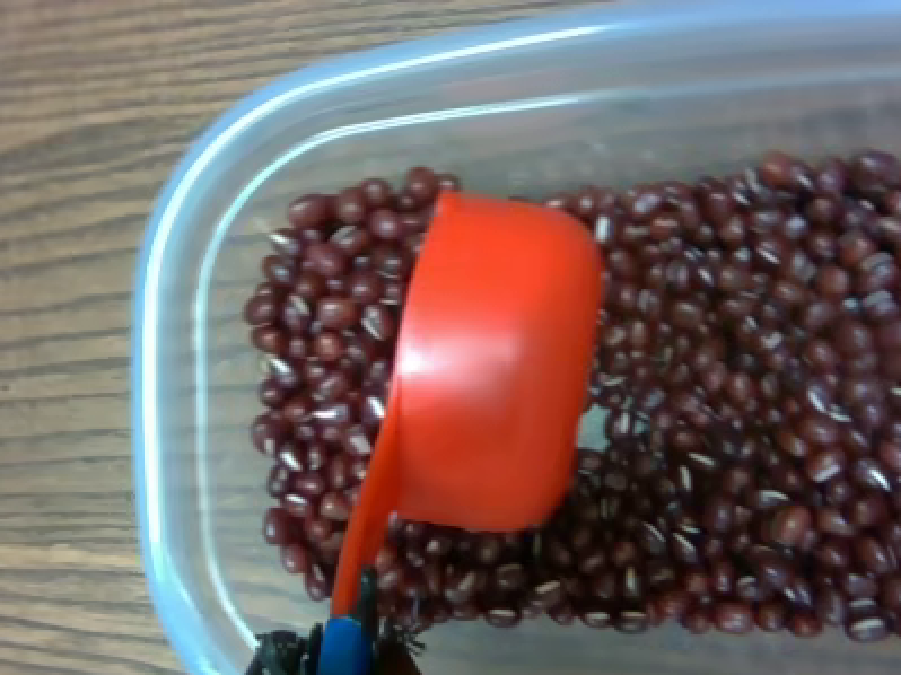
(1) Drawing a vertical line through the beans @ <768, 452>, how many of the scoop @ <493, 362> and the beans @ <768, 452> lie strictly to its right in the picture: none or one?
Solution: none
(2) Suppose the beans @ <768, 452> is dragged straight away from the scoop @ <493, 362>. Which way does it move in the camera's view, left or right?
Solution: right
